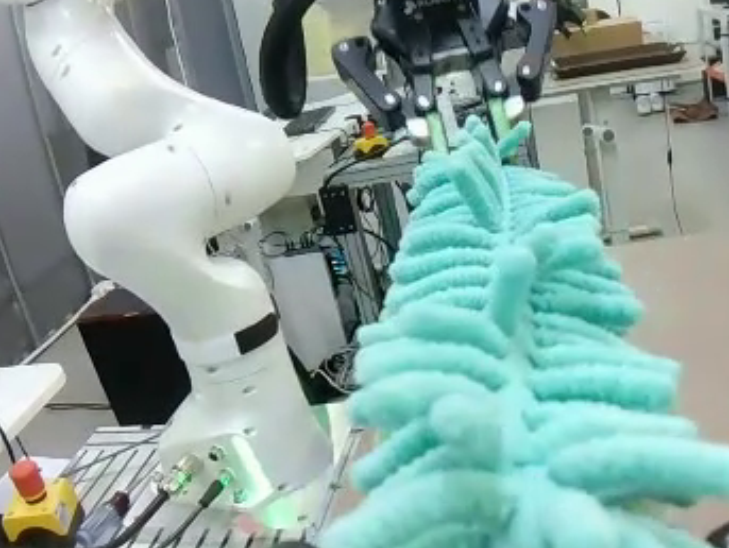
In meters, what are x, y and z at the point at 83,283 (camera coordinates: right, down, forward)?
(-1.657, 0.064, 4.312)

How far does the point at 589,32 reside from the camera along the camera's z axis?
7.095ft

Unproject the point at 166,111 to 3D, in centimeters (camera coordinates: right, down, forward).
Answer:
(-20.6, -16.3, 75.8)

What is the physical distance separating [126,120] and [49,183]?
367.4 cm

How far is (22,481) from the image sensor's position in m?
0.804

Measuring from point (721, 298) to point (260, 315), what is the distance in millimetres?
469

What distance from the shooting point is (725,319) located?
0.663 m

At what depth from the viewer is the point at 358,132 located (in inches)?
89.32

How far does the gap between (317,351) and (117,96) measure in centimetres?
184.0

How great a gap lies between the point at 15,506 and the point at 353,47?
2.266 ft

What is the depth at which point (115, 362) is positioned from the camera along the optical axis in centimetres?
231.4

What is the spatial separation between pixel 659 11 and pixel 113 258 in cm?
583.2

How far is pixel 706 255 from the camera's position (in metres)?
0.806

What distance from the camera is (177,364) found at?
2261 mm

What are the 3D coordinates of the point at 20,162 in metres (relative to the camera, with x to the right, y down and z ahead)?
(-1.873, -0.575, 3.830)

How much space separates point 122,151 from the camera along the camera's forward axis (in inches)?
30.13

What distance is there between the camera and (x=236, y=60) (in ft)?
18.686

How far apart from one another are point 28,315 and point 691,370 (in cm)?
386.9
